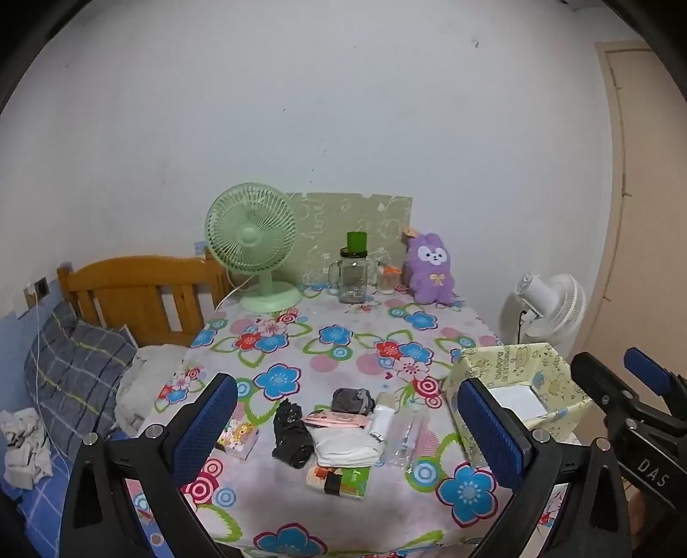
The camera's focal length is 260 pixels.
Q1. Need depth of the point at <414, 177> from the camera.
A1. I'd estimate 71.0 centimeters.

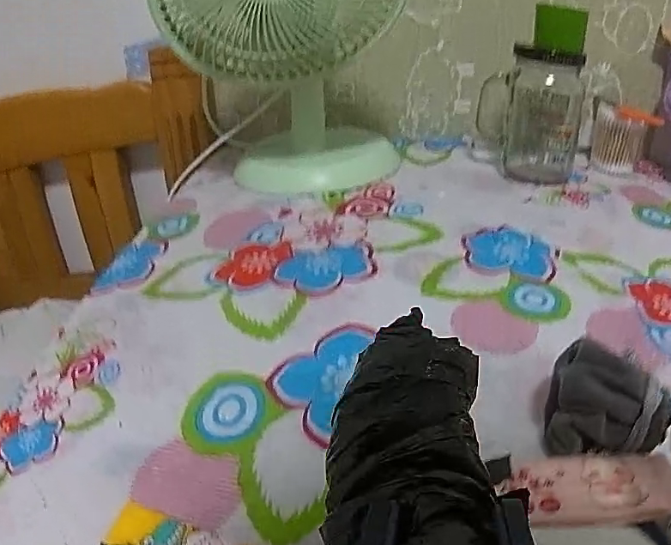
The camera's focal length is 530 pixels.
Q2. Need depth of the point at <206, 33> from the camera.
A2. I'd estimate 39.6 centimeters.

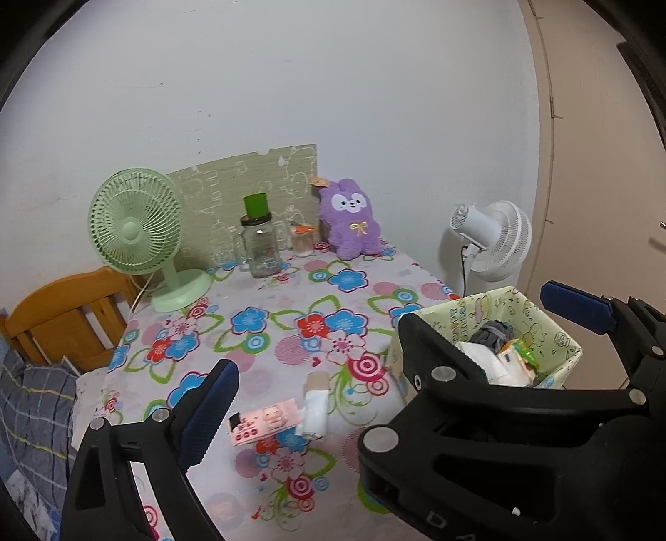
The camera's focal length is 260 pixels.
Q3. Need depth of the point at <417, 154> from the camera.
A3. I'd estimate 69.0 centimeters.

